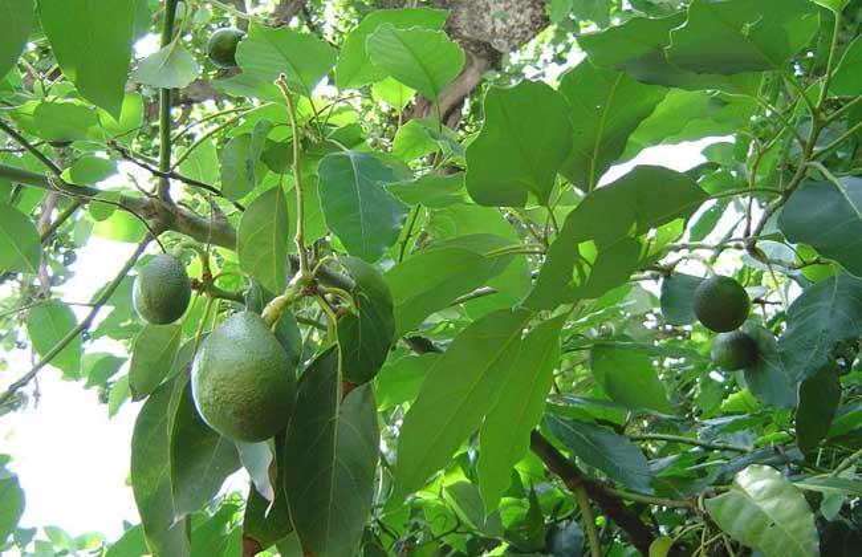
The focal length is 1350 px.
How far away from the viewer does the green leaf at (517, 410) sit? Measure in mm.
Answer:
1058 millimetres
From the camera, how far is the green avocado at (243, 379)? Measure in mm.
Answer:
870 millimetres
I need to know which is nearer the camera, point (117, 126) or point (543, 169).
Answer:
point (543, 169)
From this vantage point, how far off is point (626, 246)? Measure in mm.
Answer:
933 millimetres
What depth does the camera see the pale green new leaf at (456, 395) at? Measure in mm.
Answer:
1021 millimetres
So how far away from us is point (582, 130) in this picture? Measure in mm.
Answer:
1000 millimetres
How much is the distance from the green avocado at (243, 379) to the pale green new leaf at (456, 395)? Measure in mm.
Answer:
208 millimetres
